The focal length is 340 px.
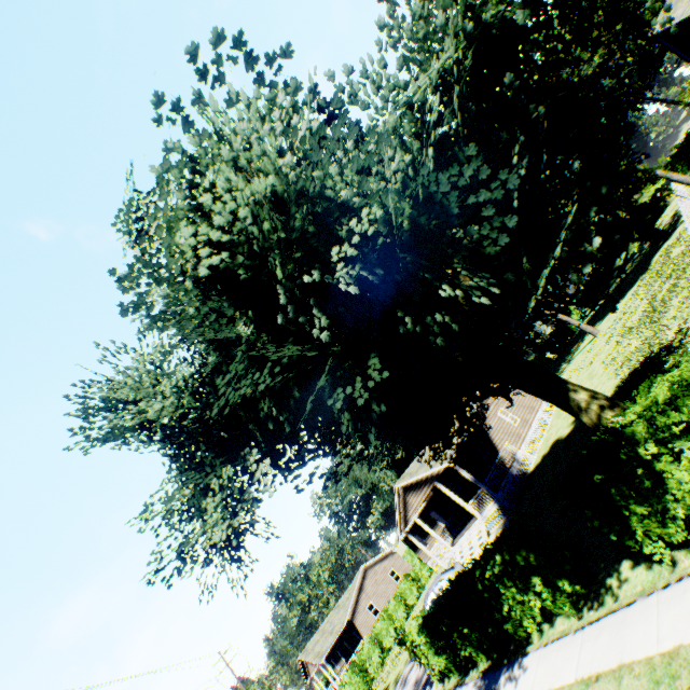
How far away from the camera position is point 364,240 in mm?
4750

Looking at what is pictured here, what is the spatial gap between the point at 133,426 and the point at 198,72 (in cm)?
728

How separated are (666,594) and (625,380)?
501 inches

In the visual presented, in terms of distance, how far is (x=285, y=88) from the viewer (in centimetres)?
686

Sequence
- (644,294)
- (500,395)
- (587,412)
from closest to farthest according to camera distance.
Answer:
(587,412)
(500,395)
(644,294)

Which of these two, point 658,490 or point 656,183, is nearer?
point 658,490

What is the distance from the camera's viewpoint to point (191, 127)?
24.6 feet

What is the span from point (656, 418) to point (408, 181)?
5562 mm

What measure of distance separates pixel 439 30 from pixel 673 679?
984 cm

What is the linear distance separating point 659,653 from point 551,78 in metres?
9.67

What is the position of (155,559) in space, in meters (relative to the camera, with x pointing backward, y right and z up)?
(-6.57, -3.60, -4.07)

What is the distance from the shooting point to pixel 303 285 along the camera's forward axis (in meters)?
4.95

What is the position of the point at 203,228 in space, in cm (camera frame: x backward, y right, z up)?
(-429, -176, 145)

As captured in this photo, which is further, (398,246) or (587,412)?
(587,412)

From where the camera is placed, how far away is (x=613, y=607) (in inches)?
277

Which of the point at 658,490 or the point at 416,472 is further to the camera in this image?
the point at 416,472

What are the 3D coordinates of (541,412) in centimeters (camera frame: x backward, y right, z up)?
(-2833, 1616, -553)

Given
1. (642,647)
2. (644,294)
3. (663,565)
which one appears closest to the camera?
(642,647)

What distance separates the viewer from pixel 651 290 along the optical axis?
22.5 meters

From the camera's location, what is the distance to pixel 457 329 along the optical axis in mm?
4637

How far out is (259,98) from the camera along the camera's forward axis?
245 inches

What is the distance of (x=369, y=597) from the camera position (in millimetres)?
42969

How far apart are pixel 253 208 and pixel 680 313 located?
60.7ft
